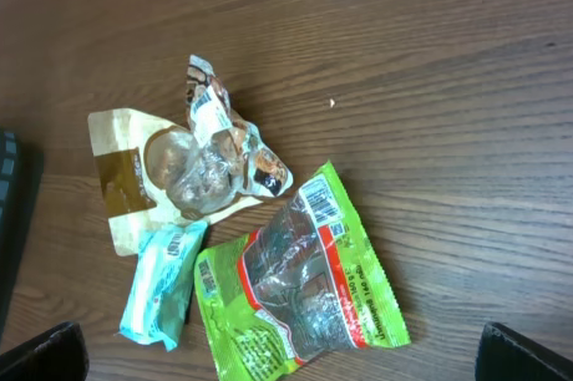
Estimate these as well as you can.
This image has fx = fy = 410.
which way do i move the gripper sideways to get away from the pale green packet located at x=298, y=301? Answer: Left
Considering the location of the white label located at x=209, y=116, what displacement along the camera's left/right, up/down and forward/back would the pale green packet located at x=298, y=301 need to reach it? (Unit: metres) Answer: Left by 0.079 m, up by 0.154 m and forward by 0.072 m
